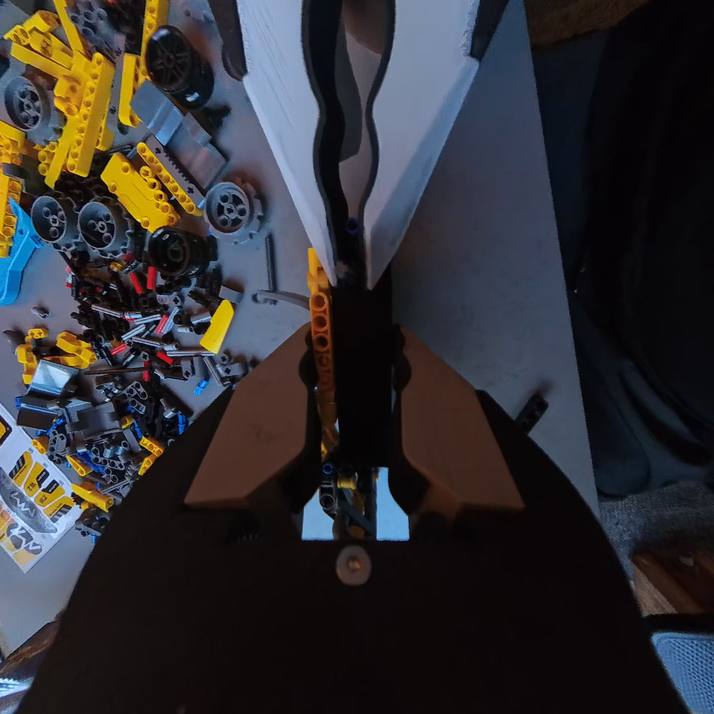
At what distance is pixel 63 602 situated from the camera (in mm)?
295

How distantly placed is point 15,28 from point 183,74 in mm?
132

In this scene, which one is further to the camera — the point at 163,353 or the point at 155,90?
the point at 163,353

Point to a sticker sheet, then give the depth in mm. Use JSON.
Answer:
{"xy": [31, 498], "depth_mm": 279}

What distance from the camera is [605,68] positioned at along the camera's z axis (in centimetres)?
22.0

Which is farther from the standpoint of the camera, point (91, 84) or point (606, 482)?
point (606, 482)

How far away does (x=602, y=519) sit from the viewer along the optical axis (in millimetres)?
863

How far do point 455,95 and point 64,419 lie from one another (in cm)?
34.2

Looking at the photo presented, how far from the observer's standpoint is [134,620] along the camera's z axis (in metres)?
0.044

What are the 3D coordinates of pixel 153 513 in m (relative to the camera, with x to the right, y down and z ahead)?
(-0.042, 0.032, 0.061)

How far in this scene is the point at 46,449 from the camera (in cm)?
25.7

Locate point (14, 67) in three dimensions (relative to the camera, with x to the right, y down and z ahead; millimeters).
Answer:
(-237, -201, 207)

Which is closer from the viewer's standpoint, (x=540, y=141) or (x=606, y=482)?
(x=540, y=141)

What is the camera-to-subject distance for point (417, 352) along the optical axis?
111 millimetres

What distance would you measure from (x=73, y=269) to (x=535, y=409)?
1.081 feet

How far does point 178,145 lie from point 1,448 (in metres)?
0.316

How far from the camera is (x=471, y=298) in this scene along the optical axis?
0.181 m

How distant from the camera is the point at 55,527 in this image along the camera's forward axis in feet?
0.917
